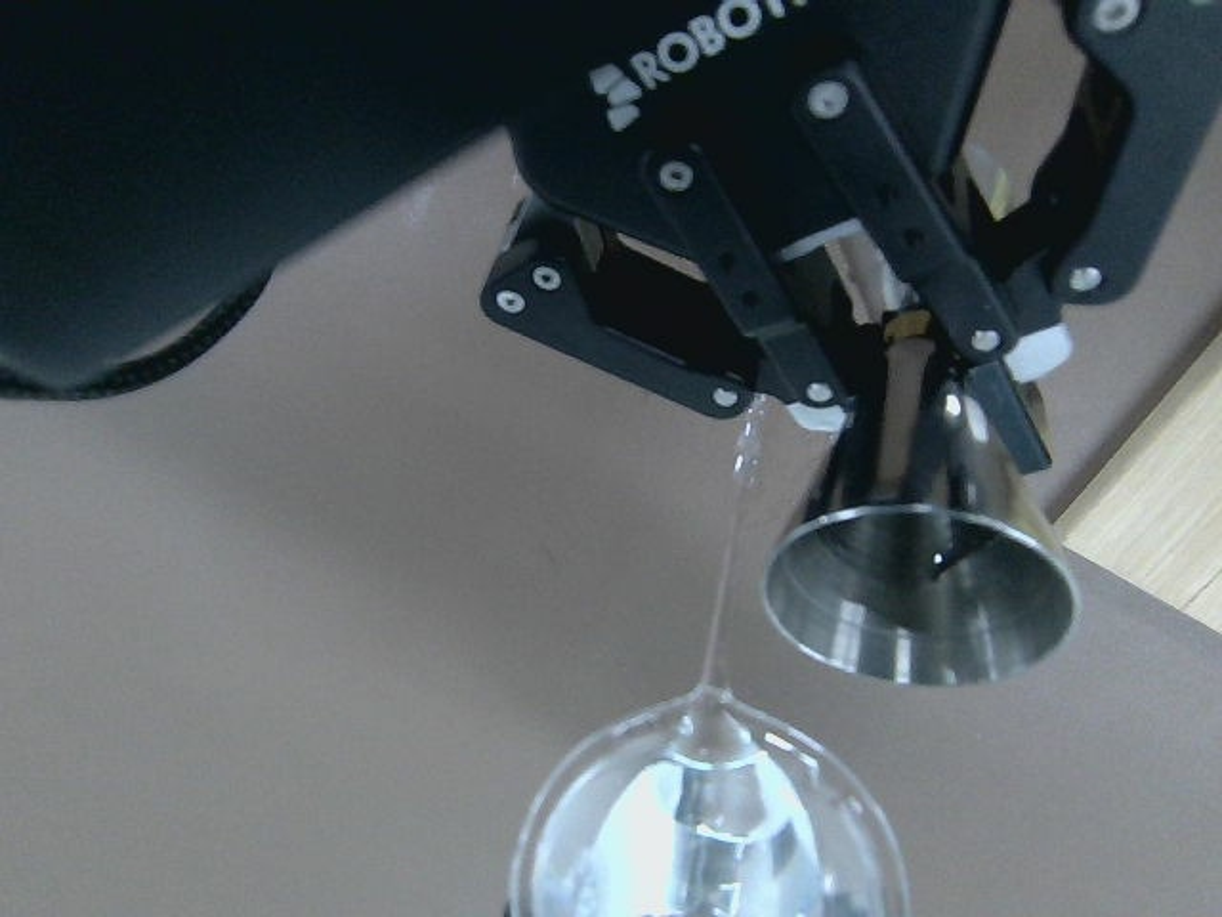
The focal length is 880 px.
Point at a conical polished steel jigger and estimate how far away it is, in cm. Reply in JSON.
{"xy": [919, 572], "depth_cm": 17.9}
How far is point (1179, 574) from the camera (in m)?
0.39
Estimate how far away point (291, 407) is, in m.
0.48
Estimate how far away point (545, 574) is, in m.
0.49
